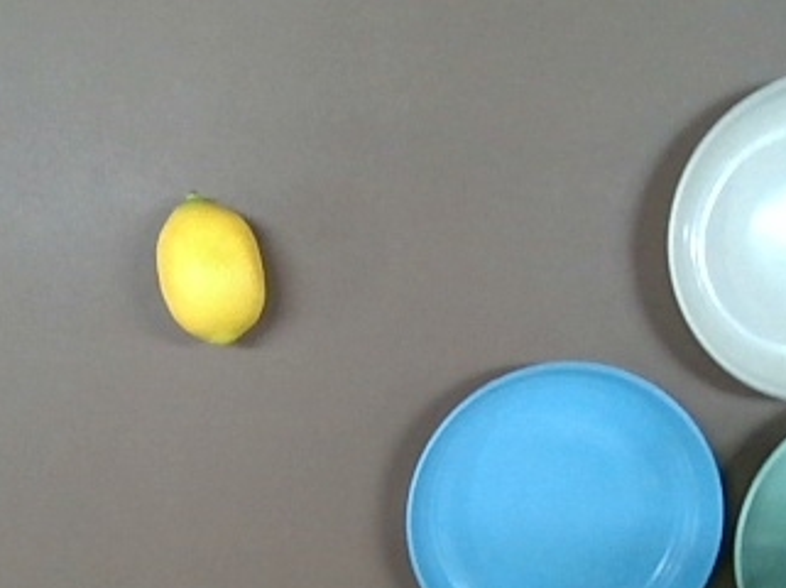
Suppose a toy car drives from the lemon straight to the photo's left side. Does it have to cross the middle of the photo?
No.

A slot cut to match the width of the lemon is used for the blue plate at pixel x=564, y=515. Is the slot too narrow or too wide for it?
Too narrow.

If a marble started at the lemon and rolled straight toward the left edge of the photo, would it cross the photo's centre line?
No.

